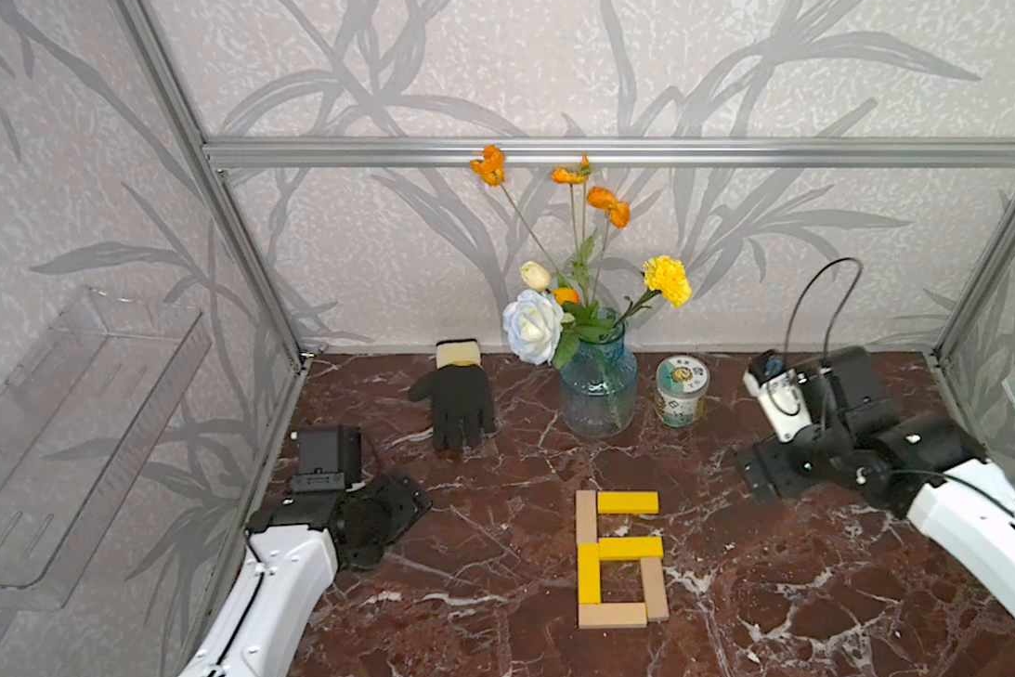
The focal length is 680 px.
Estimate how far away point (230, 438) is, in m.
1.085
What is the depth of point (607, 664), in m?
0.880
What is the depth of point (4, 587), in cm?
54.4
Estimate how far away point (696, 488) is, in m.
1.052
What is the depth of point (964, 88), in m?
0.922
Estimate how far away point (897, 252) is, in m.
1.125
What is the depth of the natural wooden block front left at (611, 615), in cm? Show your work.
Physical size: about 9.2 cm
Endpoints: (577, 615), (645, 615)
Size in the image = 645 - 577 = 68 px
Distance from the camera = focal length * physical size / size in the image = 680 * 9.2 / 68 = 92.0 cm
